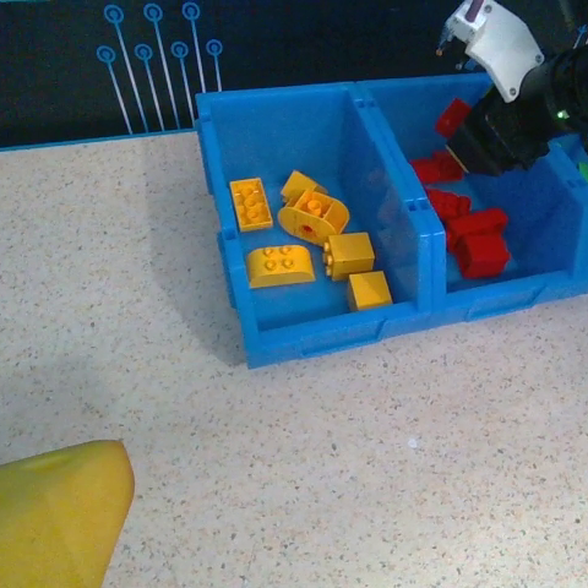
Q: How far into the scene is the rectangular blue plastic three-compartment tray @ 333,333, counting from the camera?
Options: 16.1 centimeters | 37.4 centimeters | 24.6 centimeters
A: 37.4 centimeters
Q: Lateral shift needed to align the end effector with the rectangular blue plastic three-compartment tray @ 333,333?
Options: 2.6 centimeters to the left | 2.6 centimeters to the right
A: 2.6 centimeters to the left
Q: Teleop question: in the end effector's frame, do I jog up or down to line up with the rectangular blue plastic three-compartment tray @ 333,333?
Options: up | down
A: down
